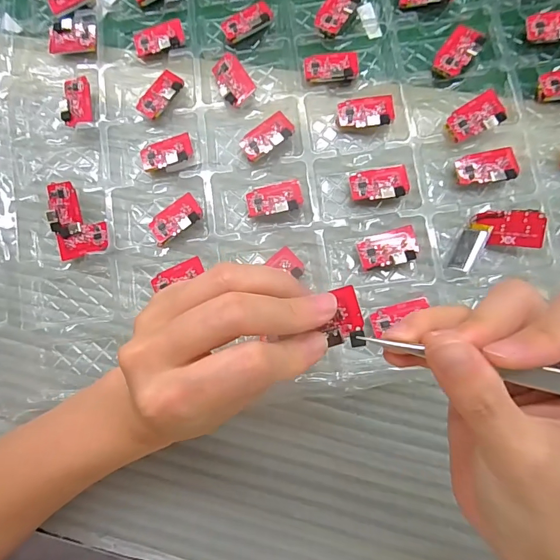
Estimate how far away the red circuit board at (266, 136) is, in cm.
27.1
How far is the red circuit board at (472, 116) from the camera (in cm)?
26.0
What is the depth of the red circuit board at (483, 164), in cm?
25.4
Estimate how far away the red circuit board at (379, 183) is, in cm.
25.8
